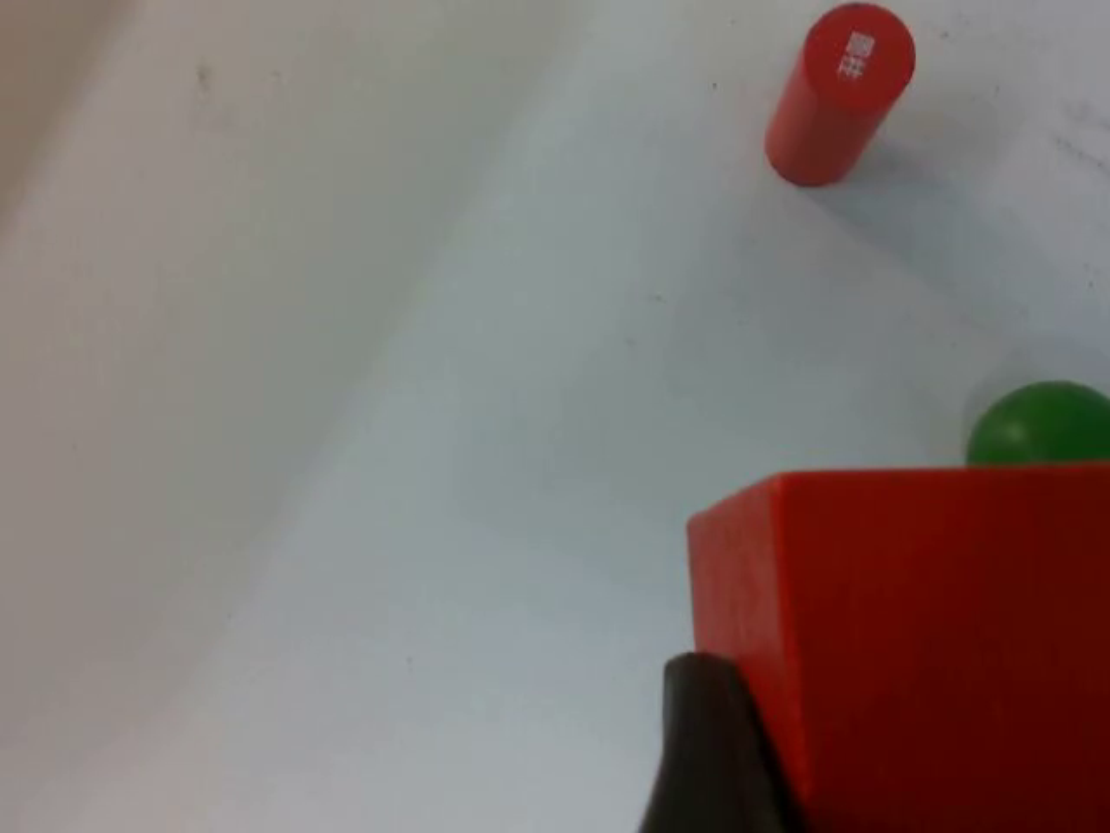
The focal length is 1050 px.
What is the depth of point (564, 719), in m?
0.315
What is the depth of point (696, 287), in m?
0.326
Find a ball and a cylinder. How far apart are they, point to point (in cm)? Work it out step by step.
Ball: pixel (1043, 427), depth ~ 27.9 cm
Cylinder: pixel (840, 98), depth ~ 27.0 cm
Gap in the image plane ~ 10.0 cm
Depth gap = 27.9 - 27.0 = 0.9 cm
Distance = sqrt(gap in the image plane**2 + depth gap**2) = sqrt(10.0**2 + 0.9**2) = 10.0 cm
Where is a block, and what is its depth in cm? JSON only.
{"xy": [935, 644], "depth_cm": 9.5}
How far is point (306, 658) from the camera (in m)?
0.322
